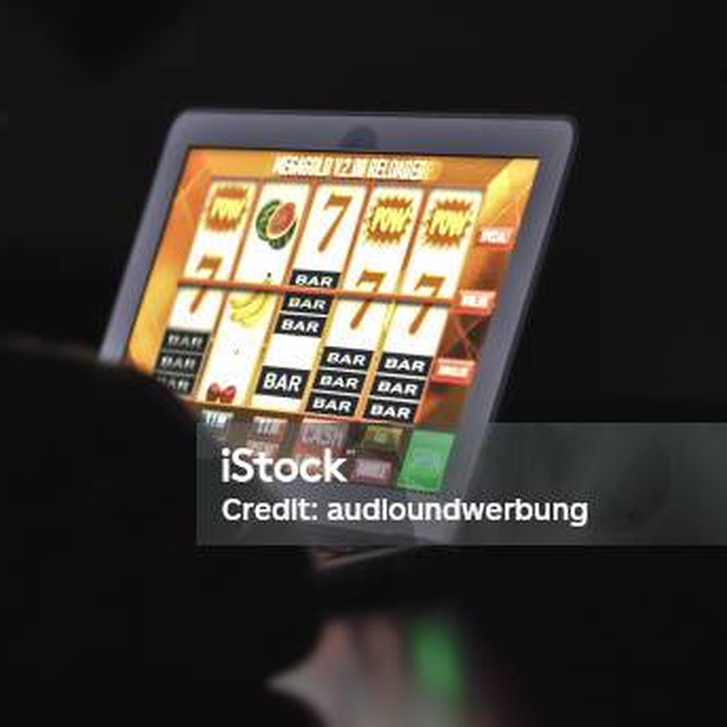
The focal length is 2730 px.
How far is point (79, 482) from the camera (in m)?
0.985
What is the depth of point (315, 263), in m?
1.430
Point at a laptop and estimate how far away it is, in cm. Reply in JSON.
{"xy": [343, 296], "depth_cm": 141.4}
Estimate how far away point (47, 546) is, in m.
0.985
